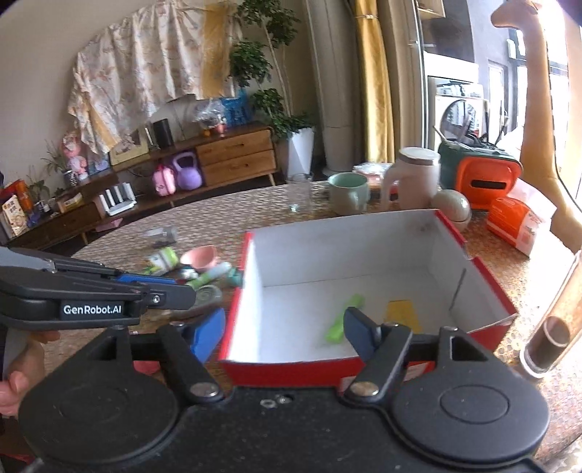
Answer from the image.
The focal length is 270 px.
Prompt: Can you tell how far the spot at pixel x=252, y=335 is from the camera?
Response: 30cm

Prompt: is the spot at pixel x=321, y=187 closer than 90cm to the camera
Yes or no?
Response: Yes

Prompt: Checking: how far is the spot at pixel x=404, y=85 from the spot at pixel x=70, y=251?
Response: 271cm

Prompt: Is the spot at pixel x=404, y=85 in excess of 200cm from the lens? Yes or no?
Response: No

Prompt: I'd like to know the distance between the spot at pixel x=260, y=128 and the spot at pixel x=252, y=335.
Response: 164cm

Prompt: Where along the depth axis is the spot at pixel x=260, y=128, counting from the camera?
Response: 167cm

Prompt: Depth to the spot at pixel x=70, y=251, please.
Response: 168cm

Prompt: Guess how far the spot at pixel x=66, y=196 is from the lens.
Response: 150cm

